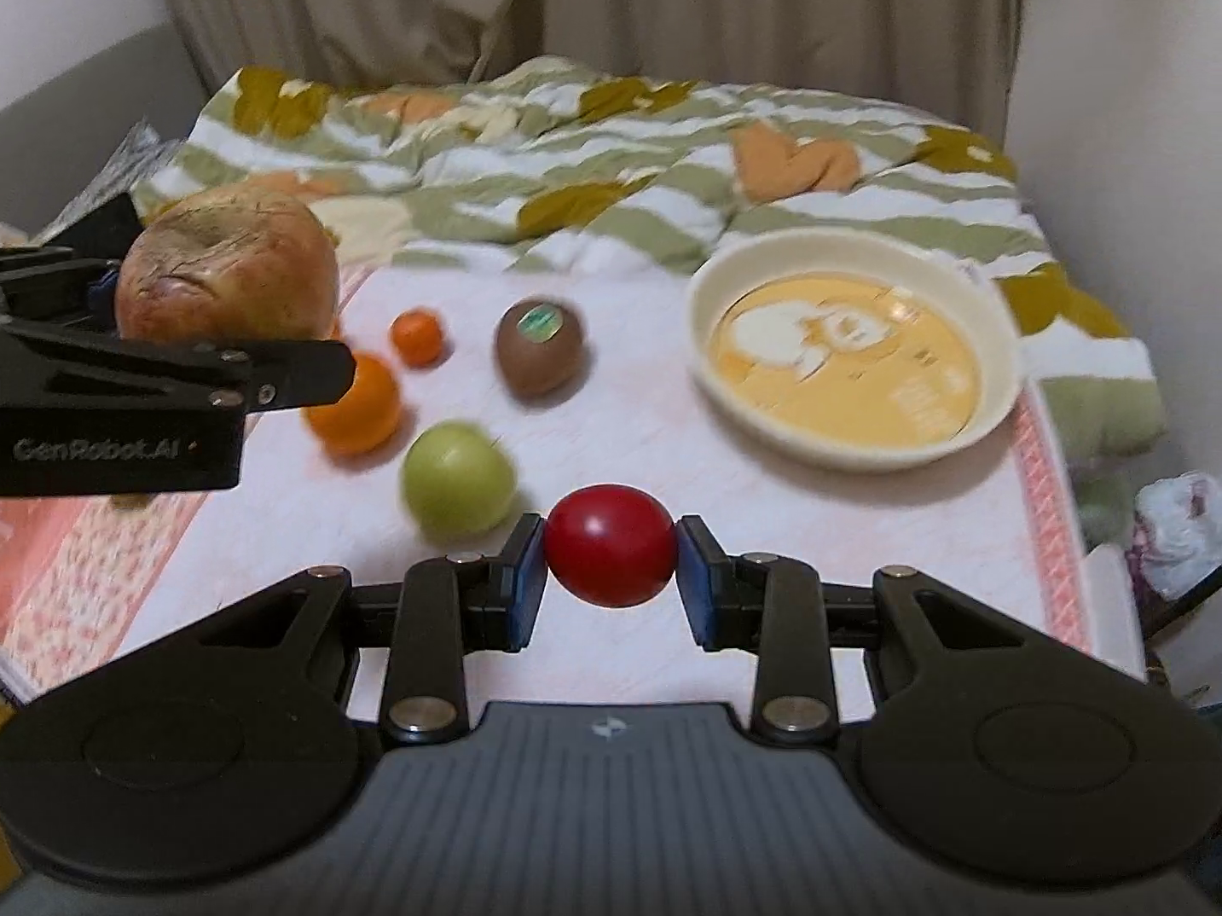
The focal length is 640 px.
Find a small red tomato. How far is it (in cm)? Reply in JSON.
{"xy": [609, 541], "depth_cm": 12.9}
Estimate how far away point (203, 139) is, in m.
1.06
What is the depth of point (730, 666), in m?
0.24
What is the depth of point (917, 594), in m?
0.08
